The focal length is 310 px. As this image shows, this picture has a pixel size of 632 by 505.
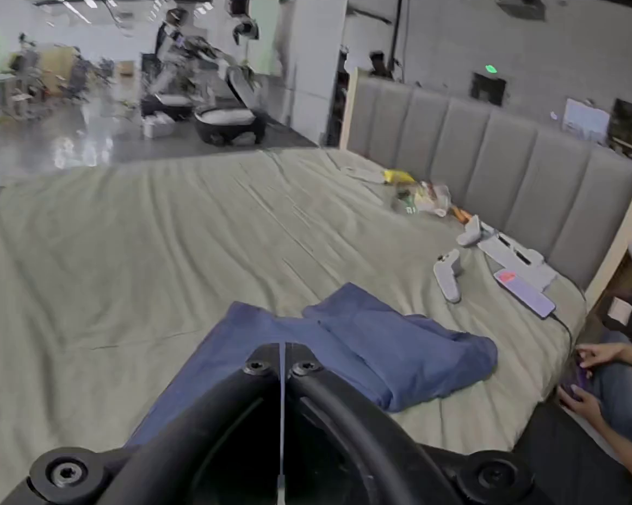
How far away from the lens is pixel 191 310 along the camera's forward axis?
426 millimetres

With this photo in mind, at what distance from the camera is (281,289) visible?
51.0 centimetres

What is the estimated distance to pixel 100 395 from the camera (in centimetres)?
27.5

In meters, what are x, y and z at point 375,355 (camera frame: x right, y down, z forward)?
(0.077, 0.132, 0.379)

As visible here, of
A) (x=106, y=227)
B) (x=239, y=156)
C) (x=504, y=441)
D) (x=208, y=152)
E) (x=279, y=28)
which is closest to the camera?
(x=504, y=441)

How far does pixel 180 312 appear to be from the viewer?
0.418 m

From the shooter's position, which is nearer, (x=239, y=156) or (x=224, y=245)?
(x=224, y=245)

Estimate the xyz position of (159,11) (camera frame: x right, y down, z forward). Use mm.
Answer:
(-3501, -5498, 4962)

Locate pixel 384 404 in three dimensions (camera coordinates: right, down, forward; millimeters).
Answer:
(83, 180, 337)

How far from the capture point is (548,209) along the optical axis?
27.47 inches

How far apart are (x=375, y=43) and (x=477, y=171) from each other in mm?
7137

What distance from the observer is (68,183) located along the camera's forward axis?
67.8 cm

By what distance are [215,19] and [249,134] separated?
3755mm

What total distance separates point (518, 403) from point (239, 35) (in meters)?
3.028

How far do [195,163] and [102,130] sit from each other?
3.166 meters

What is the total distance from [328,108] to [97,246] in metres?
2.714

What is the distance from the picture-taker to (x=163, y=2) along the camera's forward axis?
490.4 cm

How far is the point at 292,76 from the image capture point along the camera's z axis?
335.8 cm

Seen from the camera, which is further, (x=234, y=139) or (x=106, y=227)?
(x=234, y=139)

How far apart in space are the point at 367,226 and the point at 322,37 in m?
2.794

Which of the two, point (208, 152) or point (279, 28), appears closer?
point (208, 152)

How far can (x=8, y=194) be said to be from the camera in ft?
1.834

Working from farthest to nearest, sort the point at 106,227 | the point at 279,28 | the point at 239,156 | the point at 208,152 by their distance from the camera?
the point at 279,28 > the point at 208,152 > the point at 239,156 > the point at 106,227
